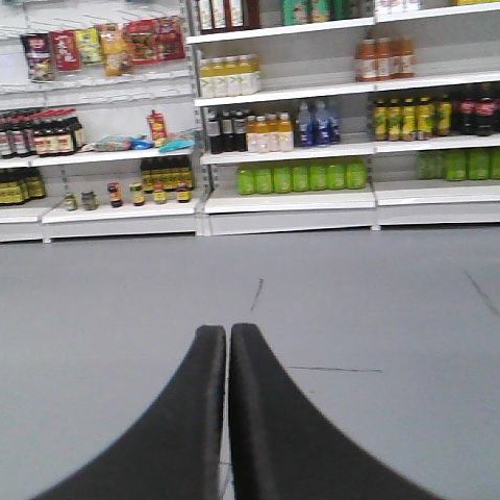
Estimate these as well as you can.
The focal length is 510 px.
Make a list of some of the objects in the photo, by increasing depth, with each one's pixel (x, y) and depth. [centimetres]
- yellow bottle: [206, 73]; 238.8 cm
- orange bottle: [383, 45]; 246.5 cm
- orange bottle: [366, 54]; 248.1 cm
- orange bottle: [407, 60]; 248.1 cm
- orange juice bottle: [284, 127]; 256.1 cm
- orange juice bottle: [261, 127]; 258.4 cm
- green bottle: [478, 158]; 259.9 cm
- green bottle: [246, 184]; 261.0 cm
- green bottle: [455, 160]; 262.6 cm
- red snack bag: [67, 54]; 267.1 cm
- green bottle: [355, 170]; 268.5 cm
- small jar: [182, 192]; 268.9 cm
- small jar: [159, 195]; 270.9 cm
- green bottle: [335, 176]; 271.7 cm
- green bottle: [299, 172]; 273.3 cm
- small jar: [135, 190]; 275.1 cm
- green bottle: [282, 183]; 276.3 cm
- small jar: [89, 200]; 276.9 cm

